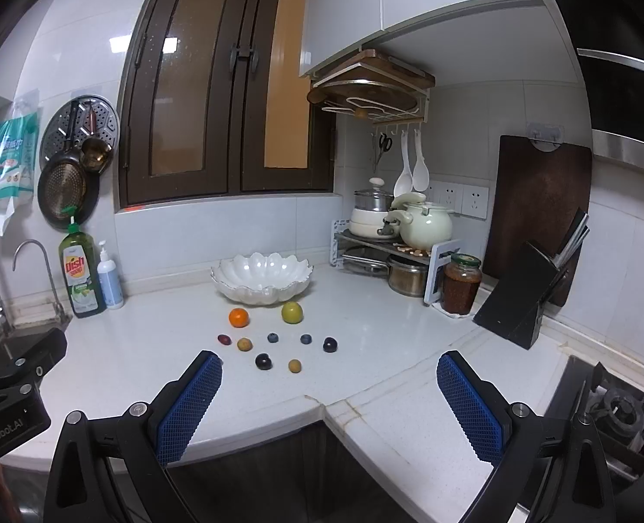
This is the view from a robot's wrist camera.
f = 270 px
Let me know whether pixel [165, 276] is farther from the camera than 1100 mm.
Nope.
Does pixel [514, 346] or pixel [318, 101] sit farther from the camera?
Pixel [318, 101].
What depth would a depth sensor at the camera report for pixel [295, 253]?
941 mm.
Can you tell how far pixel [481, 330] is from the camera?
550 mm.
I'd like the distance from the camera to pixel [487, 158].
613 mm.
